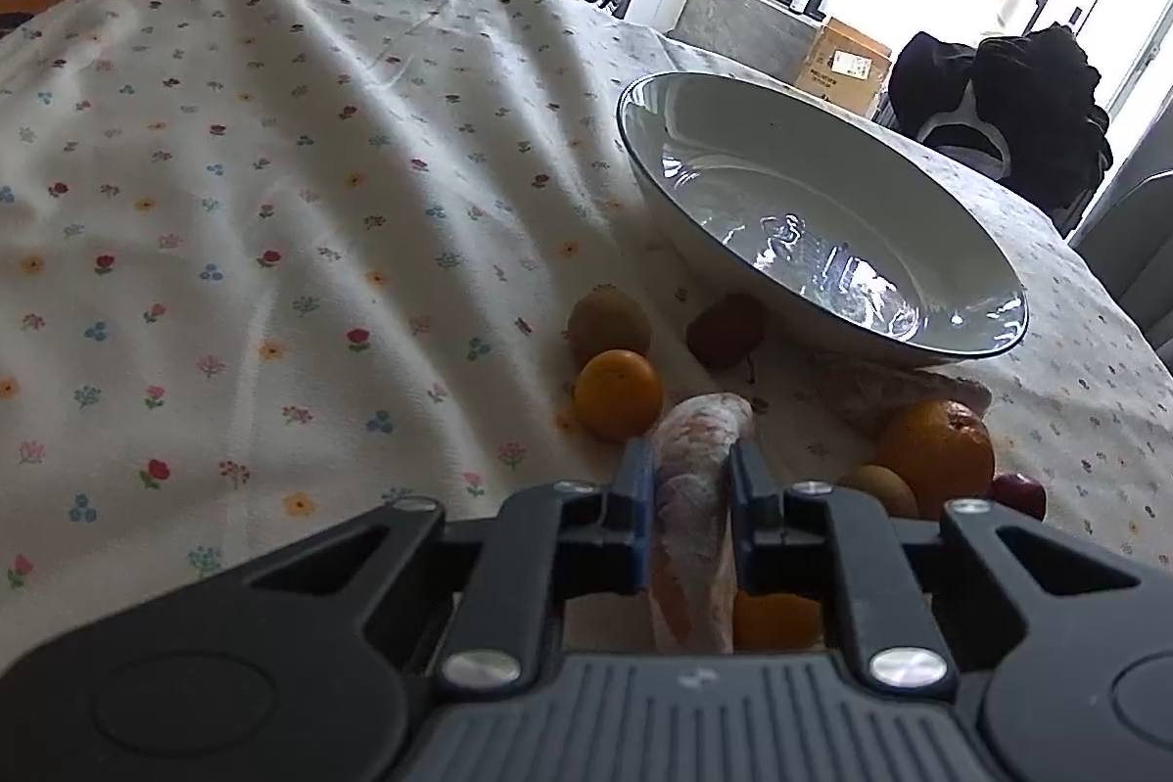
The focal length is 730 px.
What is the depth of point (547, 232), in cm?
26.5
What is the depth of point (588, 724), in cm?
5.2
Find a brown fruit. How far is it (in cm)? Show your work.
Pixel: (603, 320)
Edges: (567, 331), (646, 316)
Span in the image = √((646 − 567)² + (331 − 316)²) = 80 px
True span ≈ 2.5 cm
Distance from the camera = focal length × true span / span in the image = 730 × 2.5 / 80 = 22.8 cm
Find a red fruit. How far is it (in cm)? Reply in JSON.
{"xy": [1010, 483], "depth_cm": 23.3}
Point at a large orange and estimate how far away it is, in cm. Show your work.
Pixel: (619, 395)
Edges: (586, 426), (649, 363)
Span in the image = √((649 − 586)² + (426 − 363)²) = 89 px
True span ≈ 2.5 cm
Distance from the camera = focal length × true span / span in the image = 730 × 2.5 / 89 = 20.5 cm
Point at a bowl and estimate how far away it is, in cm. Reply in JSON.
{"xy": [782, 201], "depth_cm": 35.7}
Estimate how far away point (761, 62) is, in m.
2.729
